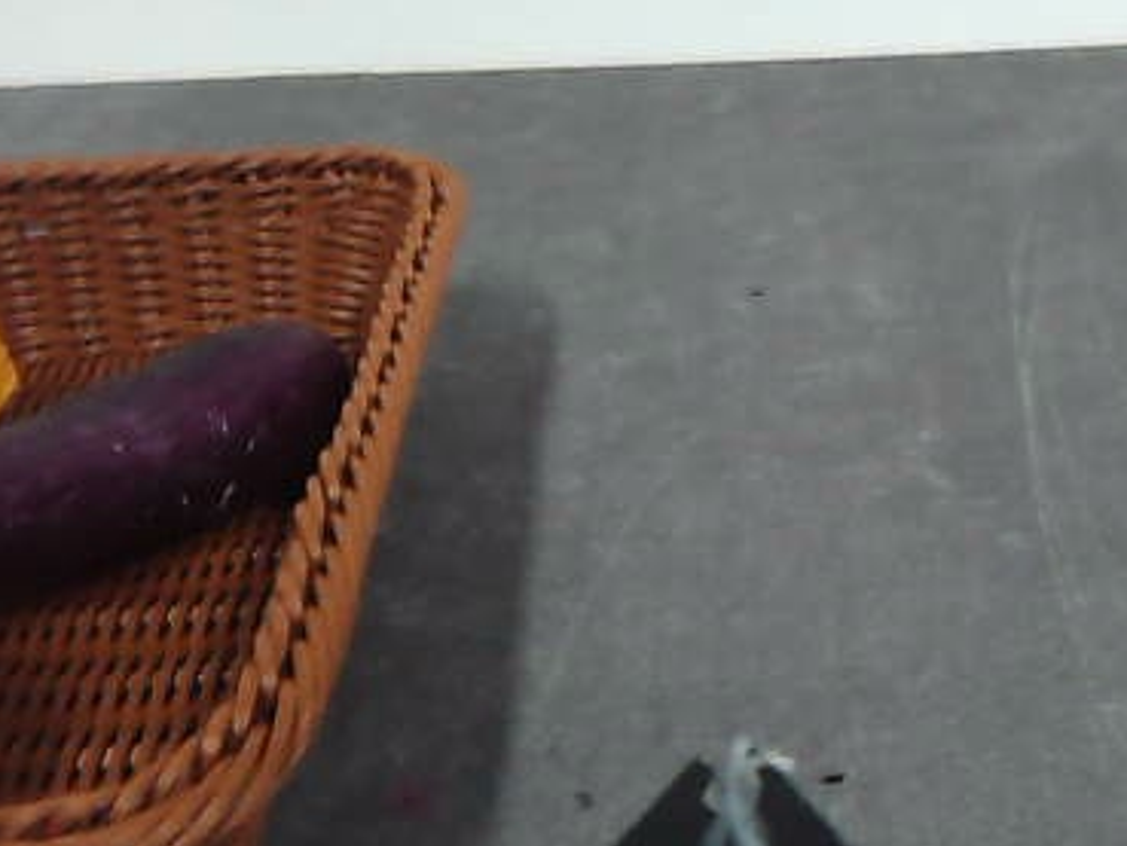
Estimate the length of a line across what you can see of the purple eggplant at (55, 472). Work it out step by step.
Real size ≈ 3.7 cm
Edge pixels: (33, 415), (94, 568)
Size in the image = √((94 - 33)² + (568 - 415)²) = 165 px
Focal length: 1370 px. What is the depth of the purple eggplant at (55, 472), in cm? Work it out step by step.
Depth = focal length · real size / size in the image = 1370 · 3.7 / 165 = 30.7 cm
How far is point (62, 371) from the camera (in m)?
0.418
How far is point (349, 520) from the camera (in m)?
0.268
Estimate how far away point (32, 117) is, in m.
0.660
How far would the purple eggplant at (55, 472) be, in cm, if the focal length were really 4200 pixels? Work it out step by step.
Depth = focal length · real size / size in the image = 4200 · 3.7 / 165 = 94.2 cm
